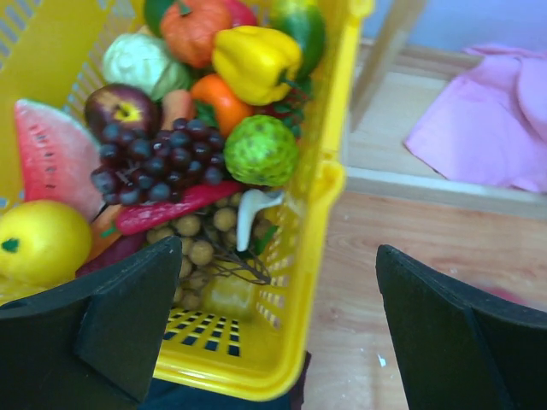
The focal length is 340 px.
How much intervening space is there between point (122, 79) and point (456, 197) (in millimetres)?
448

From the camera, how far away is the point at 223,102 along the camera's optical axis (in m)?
0.37

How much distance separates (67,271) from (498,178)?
1.840 feet

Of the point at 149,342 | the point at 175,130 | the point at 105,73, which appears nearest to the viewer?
the point at 149,342

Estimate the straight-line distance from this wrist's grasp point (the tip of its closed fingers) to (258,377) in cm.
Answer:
8.4

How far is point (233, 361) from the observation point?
0.20m

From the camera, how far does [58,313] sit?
2.70 inches

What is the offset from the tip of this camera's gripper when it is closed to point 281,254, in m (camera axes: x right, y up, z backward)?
(0.003, -0.024, -0.156)

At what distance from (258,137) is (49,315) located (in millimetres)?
278

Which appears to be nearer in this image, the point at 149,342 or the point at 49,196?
the point at 149,342

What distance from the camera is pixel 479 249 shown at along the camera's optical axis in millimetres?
472

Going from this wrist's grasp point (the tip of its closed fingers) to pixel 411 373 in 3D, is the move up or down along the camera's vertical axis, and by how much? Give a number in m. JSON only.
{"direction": "down", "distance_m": 0.035}

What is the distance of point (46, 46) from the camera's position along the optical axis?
13.13 inches

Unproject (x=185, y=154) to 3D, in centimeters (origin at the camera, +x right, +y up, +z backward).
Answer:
(-8.9, 5.2, -32.0)

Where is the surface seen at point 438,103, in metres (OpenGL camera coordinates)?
(0.258, 0.168, -0.533)

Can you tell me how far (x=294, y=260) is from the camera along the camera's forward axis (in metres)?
0.22

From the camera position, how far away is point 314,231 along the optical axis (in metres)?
0.21

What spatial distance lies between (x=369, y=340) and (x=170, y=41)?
16.82 inches

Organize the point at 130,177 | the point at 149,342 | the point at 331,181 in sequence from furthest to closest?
the point at 130,177 → the point at 331,181 → the point at 149,342

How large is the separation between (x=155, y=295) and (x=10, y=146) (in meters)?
0.30

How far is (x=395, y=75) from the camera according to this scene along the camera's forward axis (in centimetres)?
54.6

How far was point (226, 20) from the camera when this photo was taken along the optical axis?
362 millimetres

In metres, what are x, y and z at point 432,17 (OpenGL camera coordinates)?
(0.236, 0.292, -0.505)

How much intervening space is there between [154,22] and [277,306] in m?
0.37

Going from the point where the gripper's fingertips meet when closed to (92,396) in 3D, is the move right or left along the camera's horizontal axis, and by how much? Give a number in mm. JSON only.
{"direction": "left", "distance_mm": 46}

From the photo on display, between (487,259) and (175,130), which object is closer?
(175,130)

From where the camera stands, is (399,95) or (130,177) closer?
(130,177)
